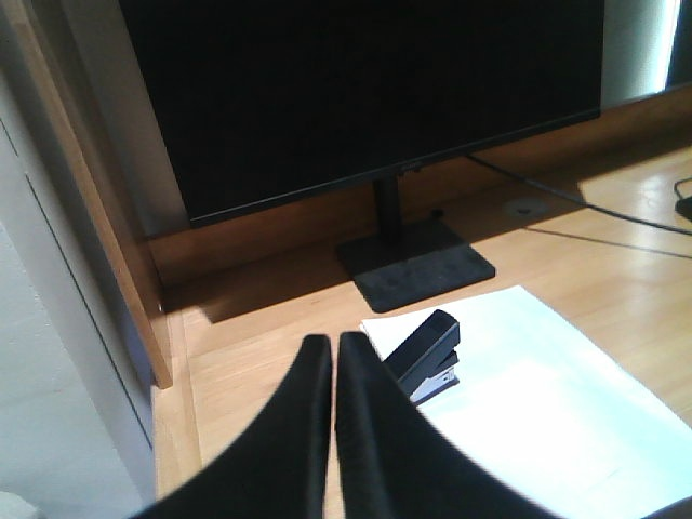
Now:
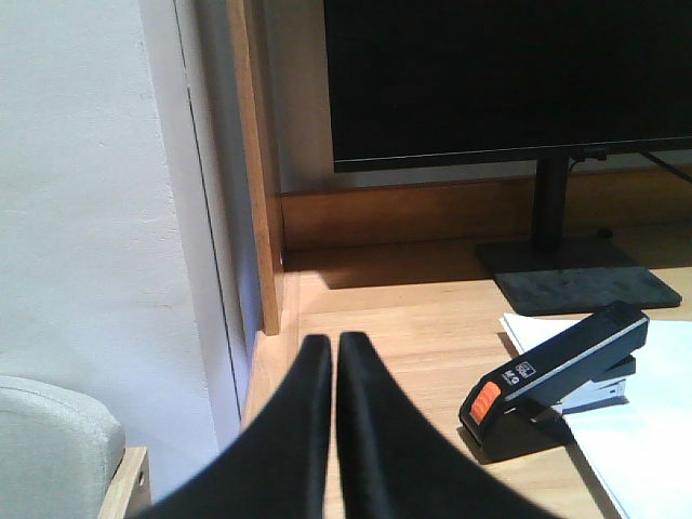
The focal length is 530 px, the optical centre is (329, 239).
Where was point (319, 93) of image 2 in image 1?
[161, 138]
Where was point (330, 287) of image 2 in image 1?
[212, 321]
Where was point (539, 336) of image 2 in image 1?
[392, 334]
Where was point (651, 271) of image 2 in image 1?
[473, 247]
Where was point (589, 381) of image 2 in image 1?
[427, 378]
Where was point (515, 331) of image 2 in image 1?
[372, 337]
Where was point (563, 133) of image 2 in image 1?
[382, 159]
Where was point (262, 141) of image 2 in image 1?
[115, 221]
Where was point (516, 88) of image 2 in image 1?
[336, 130]
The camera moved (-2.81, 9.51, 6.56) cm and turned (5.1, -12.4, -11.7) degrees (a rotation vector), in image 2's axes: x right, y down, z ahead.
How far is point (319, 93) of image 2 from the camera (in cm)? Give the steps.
In image 1: (161, 138)
Lens distortion: small
With the camera's turn undone = (161, 138) rotated by (-5.1, 12.4, 11.7) degrees = (299, 170)
Disparity in y = 170 − 93 = 77 px
Pixels from centre = 170 − 239 = -69 px
Depth = (focal length × move down − pixels from centre × move ahead) / disparity = (530 × 9.51 − (-69) × 6.56) / 77 = (5040.3 − (-452.64)) / 77 = 5492.94 / 77 = 71.3 cm
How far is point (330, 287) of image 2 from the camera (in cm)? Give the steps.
In image 1: (212, 321)
Lens distortion: small
With the camera's turn undone = (212, 321) rotated by (-5.1, 12.4, 11.7) degrees = (308, 353)
Disparity in y = 353 − 287 = 66 px
Pixels from centre = 353 − 239 = 114 px
Depth = (focal length × move down − pixels from centre × move ahead) / disparity = (530 × 9.51 − 114 × 6.56) / 66 = (5040.3 − 747.84) / 66 = 4292.46 / 66 = 65.0 cm
